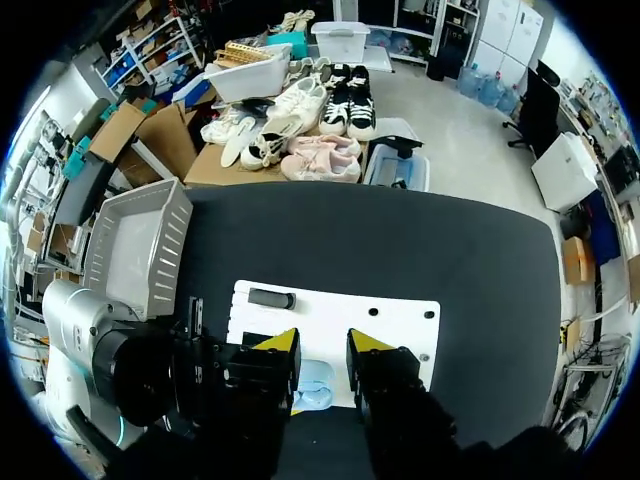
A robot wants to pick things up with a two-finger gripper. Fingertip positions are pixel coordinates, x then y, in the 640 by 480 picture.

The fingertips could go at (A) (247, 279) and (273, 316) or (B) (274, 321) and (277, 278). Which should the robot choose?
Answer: B

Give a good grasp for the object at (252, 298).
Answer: [[273, 315], [278, 284]]

